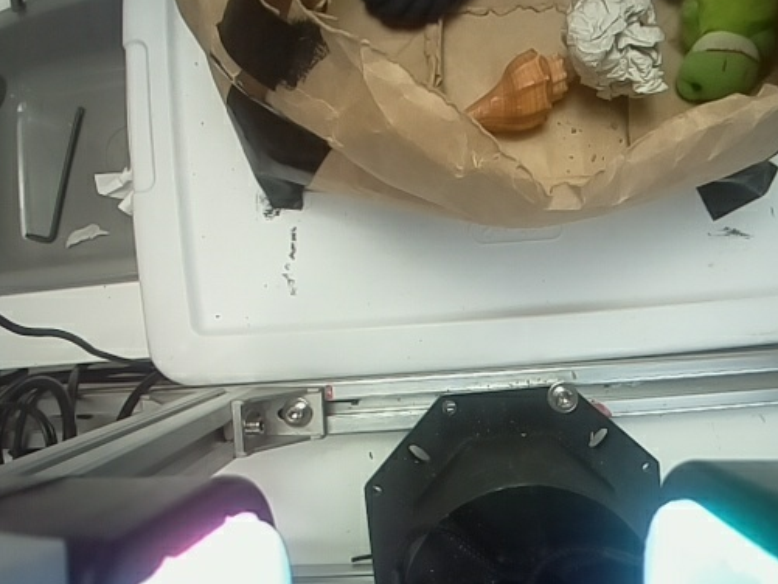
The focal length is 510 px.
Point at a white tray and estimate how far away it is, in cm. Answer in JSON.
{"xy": [564, 278], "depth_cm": 27.6}
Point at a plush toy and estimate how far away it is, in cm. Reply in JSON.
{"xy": [725, 31], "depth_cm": 24.1}
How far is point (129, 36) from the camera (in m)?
0.280
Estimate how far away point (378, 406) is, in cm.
27.8
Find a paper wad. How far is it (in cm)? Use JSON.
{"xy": [614, 38], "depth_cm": 22.9}
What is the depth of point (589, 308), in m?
0.275
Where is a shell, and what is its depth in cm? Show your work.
Pixel: (520, 90)
Endpoints: (504, 73), (548, 114)
Apparent size = √((548 − 504)² + (114 − 73)²) = 60 px
Physical size ≈ 3.0 cm
Depth = focal length × physical size / apparent size = 510 × 3.0 / 60 = 25.5 cm
